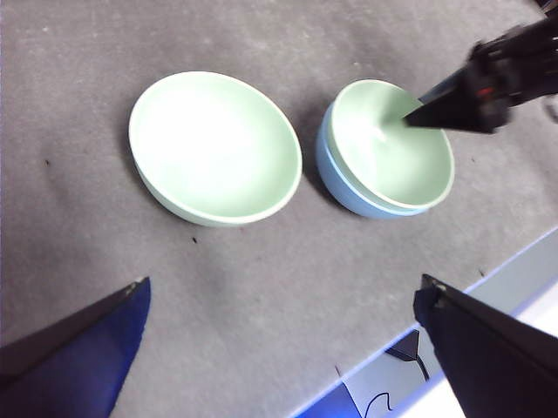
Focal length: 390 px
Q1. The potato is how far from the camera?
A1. I can't tell, because I don't see any potato.

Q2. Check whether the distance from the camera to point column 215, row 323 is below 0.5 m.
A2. yes

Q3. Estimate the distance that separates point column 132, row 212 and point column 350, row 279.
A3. The vector from point column 132, row 212 to point column 350, row 279 has a length of 0.202 m.

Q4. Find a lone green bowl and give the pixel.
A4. column 214, row 144

